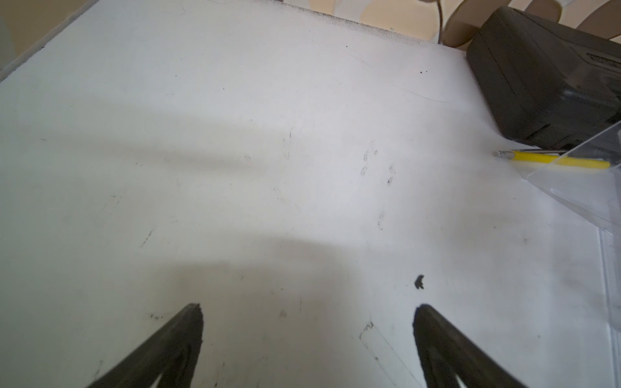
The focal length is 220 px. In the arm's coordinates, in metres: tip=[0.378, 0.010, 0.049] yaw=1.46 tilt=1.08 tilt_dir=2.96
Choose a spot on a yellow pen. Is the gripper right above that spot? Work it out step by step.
Yellow pen: pixel (554, 161)
Going straight down, the gripper lands at: (301, 325)
Offset right in the picture ≈ 0.287 m
Offset up in the picture ≈ 0.157 m
Picture right, in the arm's axes = (cos(yaw), sin(yaw)) = (cos(1.46), sin(1.46)) = (0.111, 0.994)
Picture up, in the arm's axes = (-sin(yaw), cos(yaw)) = (-0.994, 0.111)
Move = offset right * picture right + offset up * picture up = 0.287 * (0.111, 0.994) + 0.157 * (-0.994, 0.111) = (-0.124, 0.303) m
New position = tip + move = (0.378, 0.010) + (-0.124, 0.303) = (0.254, 0.313) m
Length of the move = sqrt((-0.124)^2 + 0.303^2) = 0.327 m
Lined up (within 0.02 m)? 0.327 >= 0.02, so no
